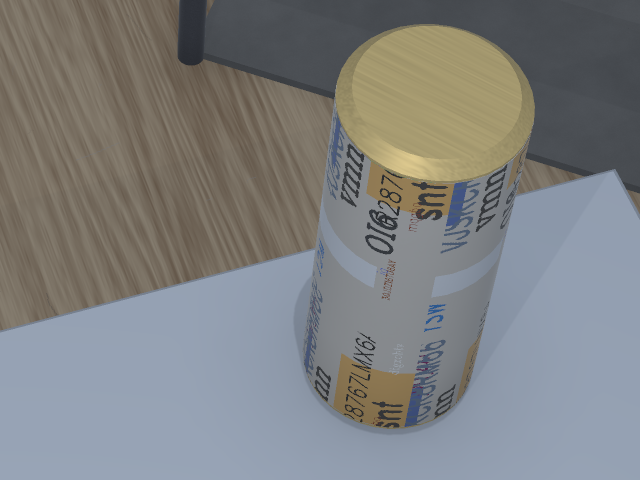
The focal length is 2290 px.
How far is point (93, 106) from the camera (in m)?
1.624
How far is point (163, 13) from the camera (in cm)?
167.8
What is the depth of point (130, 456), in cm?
68.5
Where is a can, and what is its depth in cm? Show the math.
Location: (413, 221)
Edge pixels: (320, 214), (504, 238)
Size in pixels = sqrt((504 - 320)^2 + (238 - 214)^2) = 186 px
Actual size: about 5.2 cm
Distance from the camera = focal length * actual size / size in pixels = 2290 * 5.2 / 186 = 64.0 cm
